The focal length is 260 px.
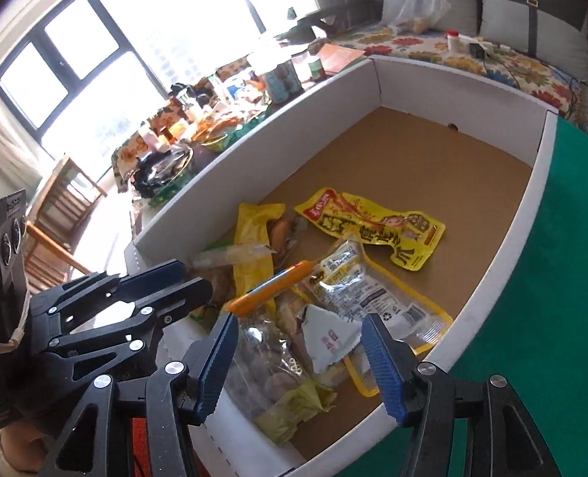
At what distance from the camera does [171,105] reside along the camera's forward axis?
1021 mm

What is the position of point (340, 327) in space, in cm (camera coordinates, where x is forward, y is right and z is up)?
(18.8, 3.5, -6.7)

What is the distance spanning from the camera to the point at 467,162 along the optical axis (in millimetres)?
278

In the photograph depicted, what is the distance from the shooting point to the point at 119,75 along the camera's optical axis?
1873 millimetres

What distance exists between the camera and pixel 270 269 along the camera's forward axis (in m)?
0.282

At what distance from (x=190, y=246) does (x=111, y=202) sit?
8.554ft

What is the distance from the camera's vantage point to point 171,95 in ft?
3.515

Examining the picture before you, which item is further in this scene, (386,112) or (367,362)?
(386,112)

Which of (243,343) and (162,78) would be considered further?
(162,78)

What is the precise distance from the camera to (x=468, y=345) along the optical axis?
0.336 ft

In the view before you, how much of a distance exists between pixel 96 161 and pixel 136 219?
8.334 feet

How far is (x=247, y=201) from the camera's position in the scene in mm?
365

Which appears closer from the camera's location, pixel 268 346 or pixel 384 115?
pixel 268 346

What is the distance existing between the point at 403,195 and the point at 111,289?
30.4 centimetres

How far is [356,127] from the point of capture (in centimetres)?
39.5

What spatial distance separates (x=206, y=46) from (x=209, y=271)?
3.025 m

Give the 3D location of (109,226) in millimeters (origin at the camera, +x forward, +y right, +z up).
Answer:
(1899, -1654, 127)

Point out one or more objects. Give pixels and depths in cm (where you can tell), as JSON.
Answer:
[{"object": "box", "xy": [334, 94], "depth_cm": 35.2}, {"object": "white torn packet", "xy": [330, 338], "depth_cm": 18.8}, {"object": "clear pack", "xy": [258, 359]}, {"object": "wooden chair", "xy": [57, 208]}]
